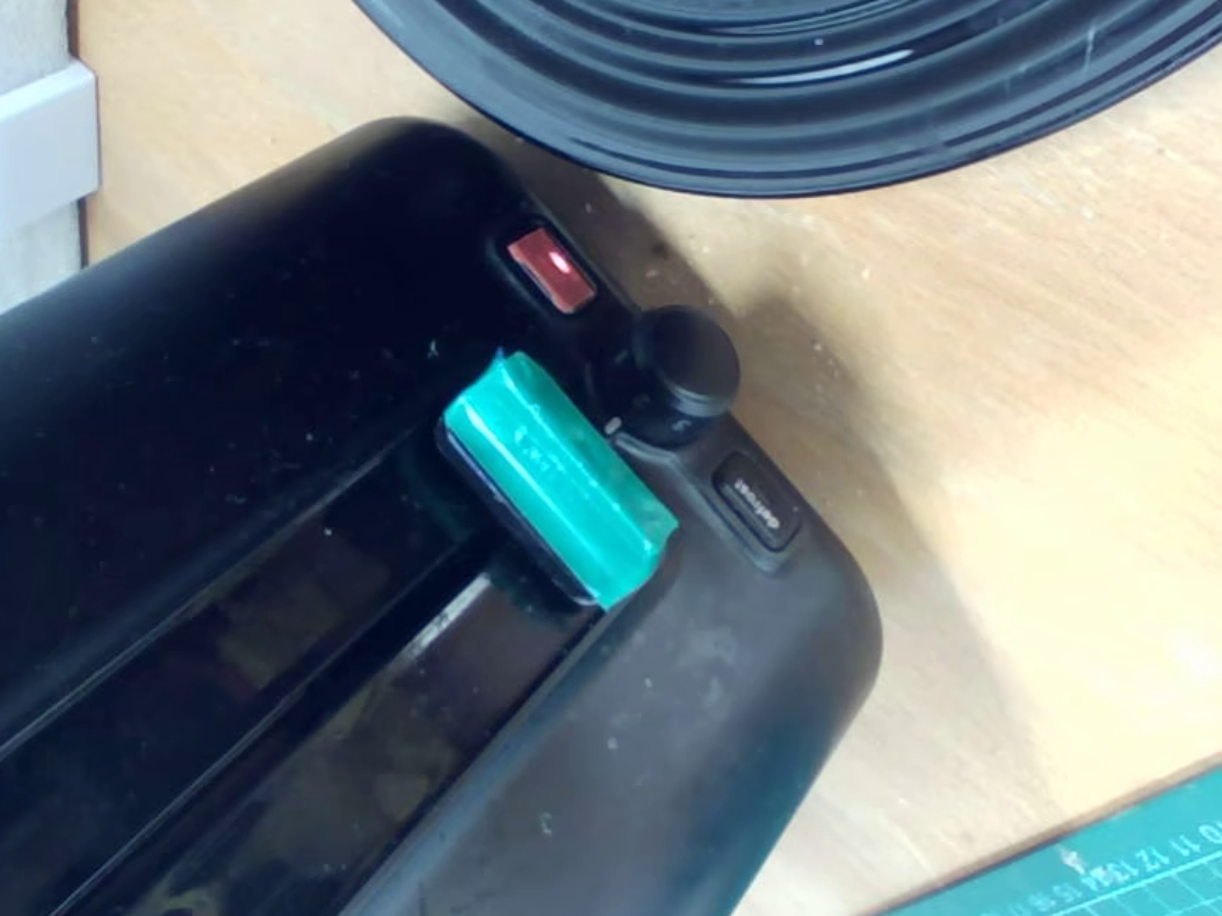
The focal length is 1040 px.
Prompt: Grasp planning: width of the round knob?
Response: 0.032 meters

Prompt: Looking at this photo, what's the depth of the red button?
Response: 0.290 meters

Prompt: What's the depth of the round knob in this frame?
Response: 0.274 meters

